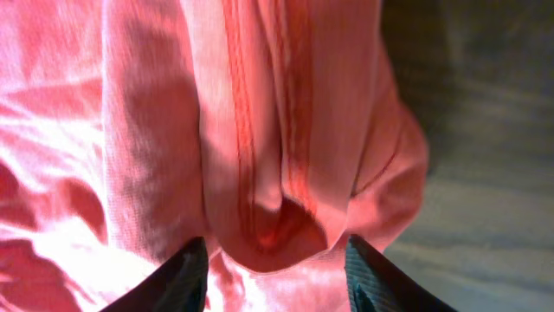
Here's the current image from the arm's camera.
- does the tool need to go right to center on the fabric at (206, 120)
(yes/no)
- no
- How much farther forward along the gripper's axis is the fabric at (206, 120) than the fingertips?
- 1.8 cm or so.
